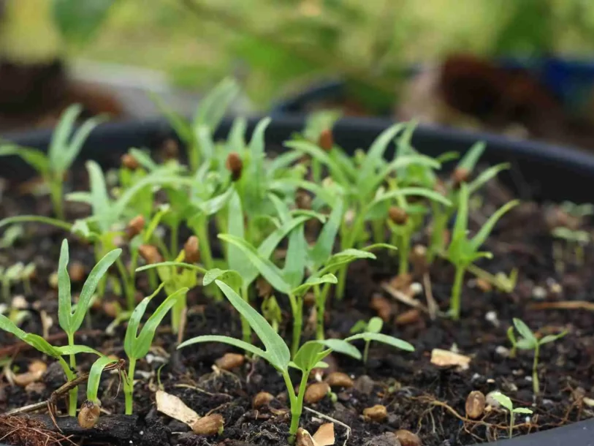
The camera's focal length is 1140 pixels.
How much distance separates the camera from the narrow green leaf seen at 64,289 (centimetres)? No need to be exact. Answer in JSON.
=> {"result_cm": 24}
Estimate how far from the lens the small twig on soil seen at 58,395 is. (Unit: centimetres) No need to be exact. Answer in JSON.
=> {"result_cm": 24}
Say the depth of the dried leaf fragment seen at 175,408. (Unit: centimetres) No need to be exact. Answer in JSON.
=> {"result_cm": 25}
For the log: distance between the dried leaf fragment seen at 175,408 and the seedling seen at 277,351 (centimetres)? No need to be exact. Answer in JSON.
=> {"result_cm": 3}
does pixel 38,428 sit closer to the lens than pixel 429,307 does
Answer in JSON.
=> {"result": true}
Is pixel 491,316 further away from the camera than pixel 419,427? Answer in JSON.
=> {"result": true}
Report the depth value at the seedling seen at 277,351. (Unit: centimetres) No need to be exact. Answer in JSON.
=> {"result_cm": 23}
